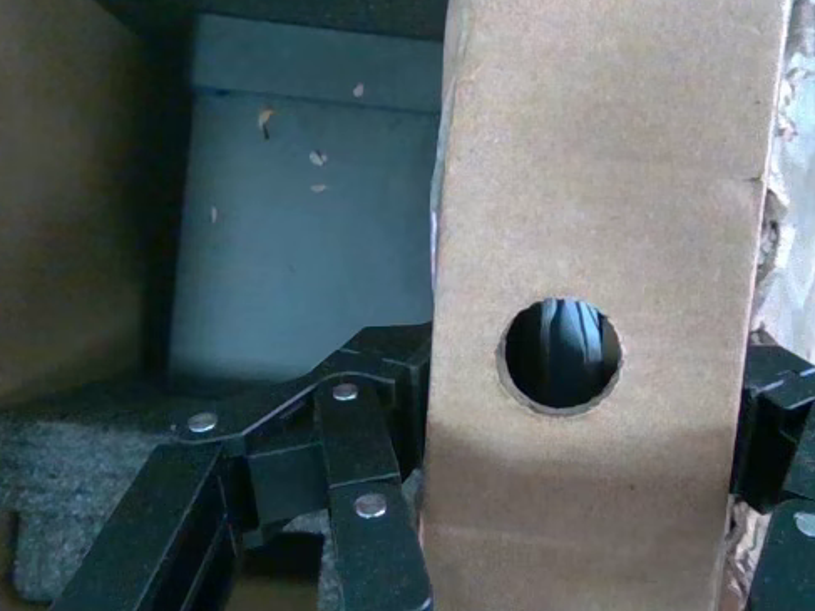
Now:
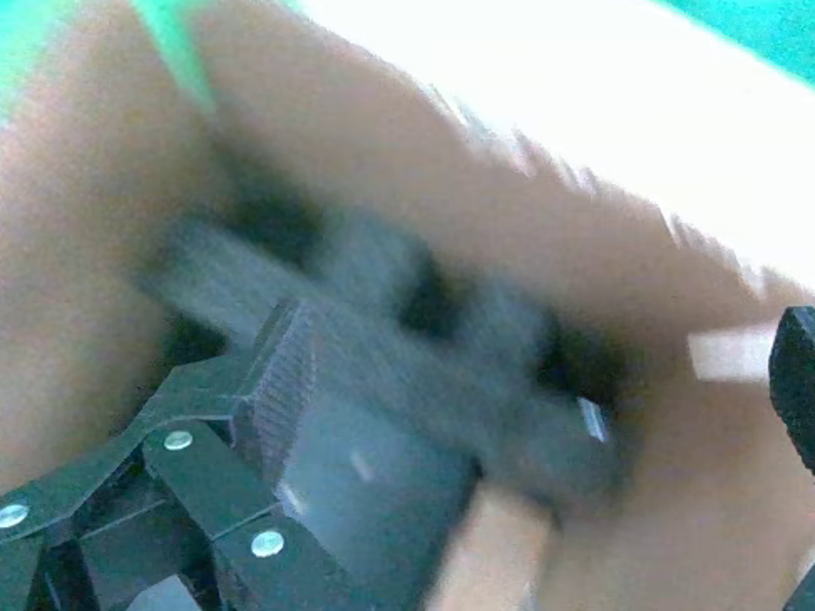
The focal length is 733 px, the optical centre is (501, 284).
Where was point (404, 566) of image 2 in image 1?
[415, 215]
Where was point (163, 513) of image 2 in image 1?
on the gripper
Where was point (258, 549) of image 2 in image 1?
on the gripper
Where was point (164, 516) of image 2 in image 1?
on the gripper
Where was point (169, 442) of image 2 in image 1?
on the gripper
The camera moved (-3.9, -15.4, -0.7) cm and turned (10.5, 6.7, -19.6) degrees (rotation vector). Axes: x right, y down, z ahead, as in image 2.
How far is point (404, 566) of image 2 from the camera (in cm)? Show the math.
In image 1: (415, 215)
Lens distortion: small
Without the rotation = (415, 215) rotated by (-10.5, -6.7, 19.6) degrees = (334, 307)
Parallax in y = 307 − 566 = -259 px
Pixels from centre = 307 − 284 = 23 px
Depth = (focal length × move down − pixels from centre × move ahead) / parallax = (733 × (-15.4) − 23 × (-0.7)) / (-259) = (-11288.2 − (-16.1)) / (-259) = -11272.1 / (-259) = 43.5 cm
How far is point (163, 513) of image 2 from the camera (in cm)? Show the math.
In image 1: it moves with the camera, so can't triangulate
Estimated depth ≈ 9.7 cm
